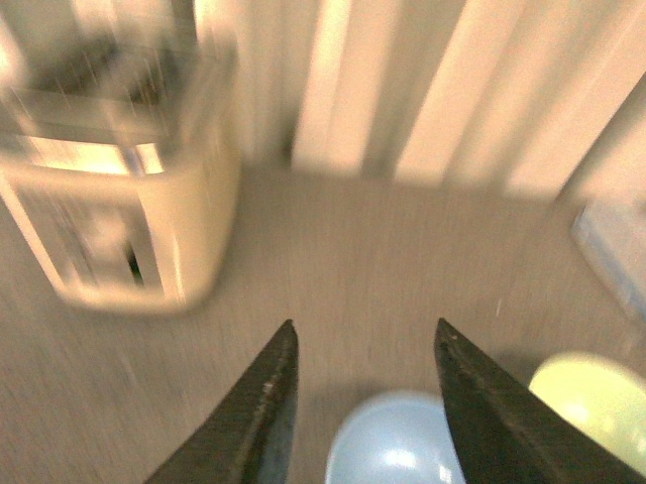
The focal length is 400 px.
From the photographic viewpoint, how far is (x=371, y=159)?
1.936 feet

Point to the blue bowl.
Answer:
(394,444)

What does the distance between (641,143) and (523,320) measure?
0.321 meters

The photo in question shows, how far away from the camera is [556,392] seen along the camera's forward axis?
0.350m

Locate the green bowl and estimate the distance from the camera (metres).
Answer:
(596, 404), 0.357 metres

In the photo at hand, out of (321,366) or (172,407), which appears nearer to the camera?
(172,407)

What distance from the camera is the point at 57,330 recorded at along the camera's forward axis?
0.347m

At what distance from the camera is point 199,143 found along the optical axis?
0.890ft

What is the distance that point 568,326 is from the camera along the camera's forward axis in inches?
17.75

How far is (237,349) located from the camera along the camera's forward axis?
363 millimetres

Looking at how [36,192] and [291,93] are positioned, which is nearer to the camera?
[36,192]

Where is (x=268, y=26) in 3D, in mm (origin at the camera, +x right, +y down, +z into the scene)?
(-60, -249, 450)

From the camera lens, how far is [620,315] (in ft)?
1.562

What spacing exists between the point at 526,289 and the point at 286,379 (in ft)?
1.554

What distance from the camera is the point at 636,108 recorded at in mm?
511

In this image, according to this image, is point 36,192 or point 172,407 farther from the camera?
point 172,407

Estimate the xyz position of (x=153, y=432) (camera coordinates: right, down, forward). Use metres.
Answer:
(-0.129, 0.141, 0.305)

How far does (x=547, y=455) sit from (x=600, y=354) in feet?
1.515

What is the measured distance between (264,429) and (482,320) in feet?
1.365
